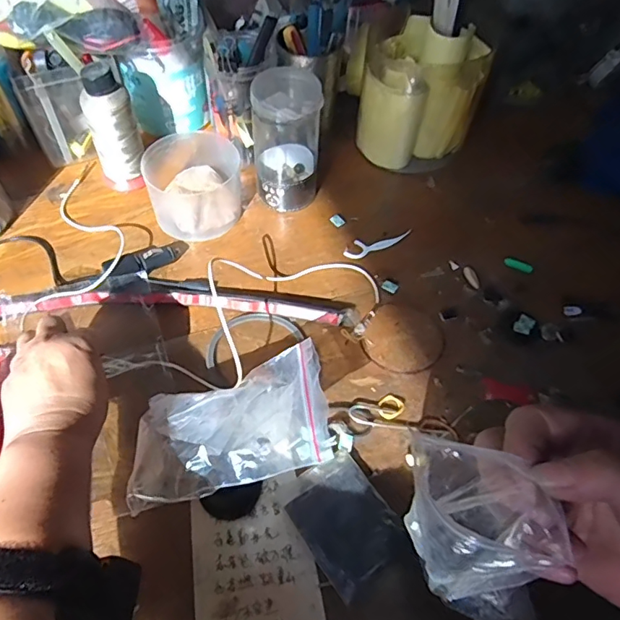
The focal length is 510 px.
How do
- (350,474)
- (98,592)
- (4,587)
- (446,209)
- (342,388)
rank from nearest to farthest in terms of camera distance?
(4,587), (98,592), (350,474), (342,388), (446,209)

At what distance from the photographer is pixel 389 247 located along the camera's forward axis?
1.690 feet

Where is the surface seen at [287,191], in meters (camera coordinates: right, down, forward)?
(-0.025, -0.120, 0.526)

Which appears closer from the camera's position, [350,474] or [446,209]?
[350,474]

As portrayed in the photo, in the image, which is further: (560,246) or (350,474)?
(560,246)

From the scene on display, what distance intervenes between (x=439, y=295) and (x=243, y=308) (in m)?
0.18

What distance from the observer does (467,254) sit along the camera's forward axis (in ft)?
1.68

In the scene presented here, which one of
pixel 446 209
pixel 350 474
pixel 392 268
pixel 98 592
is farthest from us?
pixel 446 209

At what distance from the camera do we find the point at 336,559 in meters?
0.33

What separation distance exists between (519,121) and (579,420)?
0.48 metres

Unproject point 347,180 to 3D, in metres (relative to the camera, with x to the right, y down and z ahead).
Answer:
(0.039, -0.143, 0.580)

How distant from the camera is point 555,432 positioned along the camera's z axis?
23.6 centimetres

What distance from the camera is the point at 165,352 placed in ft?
1.41

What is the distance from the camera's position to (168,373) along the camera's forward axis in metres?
0.42

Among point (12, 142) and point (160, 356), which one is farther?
point (12, 142)

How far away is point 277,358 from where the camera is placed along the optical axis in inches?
15.13

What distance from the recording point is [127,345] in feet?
1.41

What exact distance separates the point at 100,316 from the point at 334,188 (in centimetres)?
28.4

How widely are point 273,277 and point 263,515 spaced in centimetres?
22.4

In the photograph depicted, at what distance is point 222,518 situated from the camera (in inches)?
13.83

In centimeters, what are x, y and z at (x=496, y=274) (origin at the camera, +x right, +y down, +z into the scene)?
(17.1, -3.2, 49.7)

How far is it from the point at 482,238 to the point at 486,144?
0.14 m

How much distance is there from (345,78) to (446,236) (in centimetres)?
24.2
